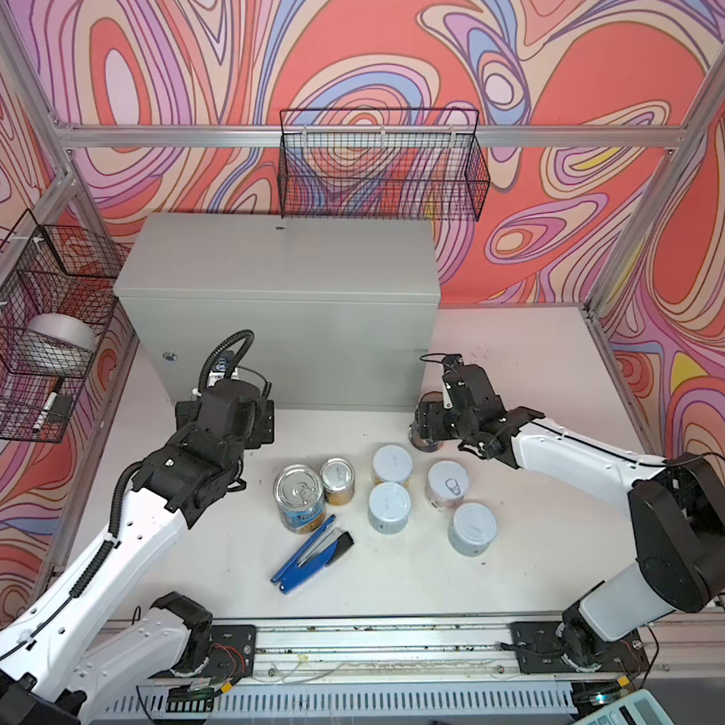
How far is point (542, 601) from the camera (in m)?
0.809
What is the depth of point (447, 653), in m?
0.755
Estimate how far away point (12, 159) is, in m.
0.819
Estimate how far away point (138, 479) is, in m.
0.510
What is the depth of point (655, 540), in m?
0.464
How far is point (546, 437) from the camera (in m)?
0.608
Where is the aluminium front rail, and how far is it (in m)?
(313, 672), 0.734 m
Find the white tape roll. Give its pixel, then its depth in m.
(50, 341), 0.703 m
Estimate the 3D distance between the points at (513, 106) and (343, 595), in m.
0.954
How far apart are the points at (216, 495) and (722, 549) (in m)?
0.516
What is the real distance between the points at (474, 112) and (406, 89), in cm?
13.5
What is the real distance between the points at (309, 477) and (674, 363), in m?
0.788
